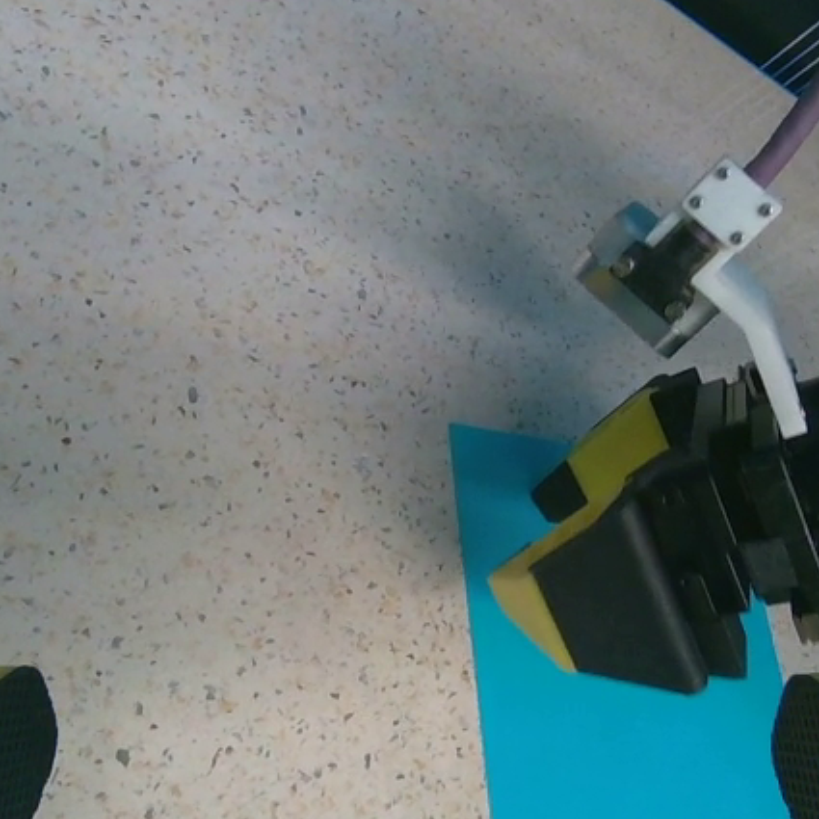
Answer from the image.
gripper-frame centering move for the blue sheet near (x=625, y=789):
right: 0.08 metres and down: 0.17 metres
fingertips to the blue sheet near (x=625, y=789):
0.23 metres
